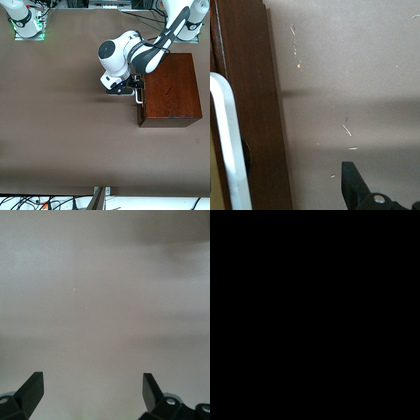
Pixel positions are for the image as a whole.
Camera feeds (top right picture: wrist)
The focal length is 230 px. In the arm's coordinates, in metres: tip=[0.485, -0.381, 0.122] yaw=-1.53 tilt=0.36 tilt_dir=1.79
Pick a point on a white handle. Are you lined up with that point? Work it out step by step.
White handle: at (227, 133)
Going straight down, the gripper lands at: (318, 116)
Offset right in the image ≈ -0.024 m
Offset up in the image ≈ 0.032 m (as if seen from straight overhead; perspective puts the point's pixel below the landing spot)
Image right, in the arm's axes = (cos(yaw), sin(yaw)) = (cos(-1.53), sin(-1.53)) = (0.041, -0.999)
Image up, in the arm's axes = (-sin(yaw), cos(yaw)) = (0.999, 0.041)
Move = offset right · image right + offset up · image up = -0.024 · (0.041, -0.999) + 0.032 · (0.999, 0.041) = (0.031, 0.025) m
Target = tip + move = (0.485, -0.381) + (0.031, 0.025) = (0.516, -0.356) m
Length of the move = √(0.031² + 0.025²) = 0.040 m
Lined up (within 0.02 m)? 0.040 ≥ 0.02, so no
